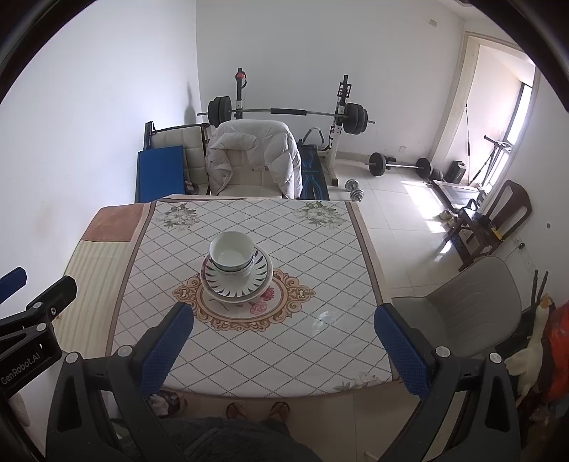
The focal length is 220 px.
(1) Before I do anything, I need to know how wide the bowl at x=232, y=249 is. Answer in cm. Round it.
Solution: 12cm.
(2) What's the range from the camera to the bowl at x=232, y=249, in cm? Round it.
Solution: 59cm.
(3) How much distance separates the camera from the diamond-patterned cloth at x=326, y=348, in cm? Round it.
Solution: 51cm.
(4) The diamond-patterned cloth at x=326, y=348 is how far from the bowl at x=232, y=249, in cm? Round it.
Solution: 37cm.
